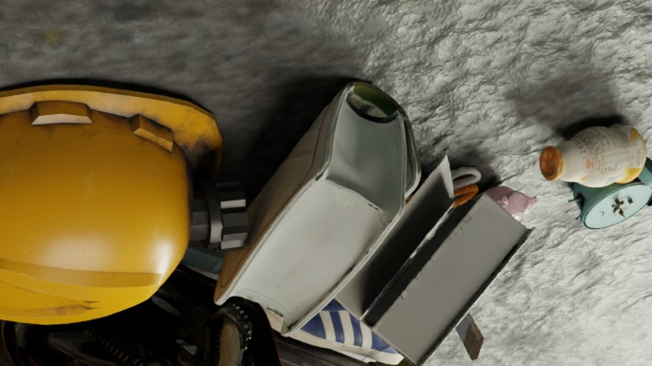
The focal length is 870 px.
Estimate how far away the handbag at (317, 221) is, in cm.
75.5
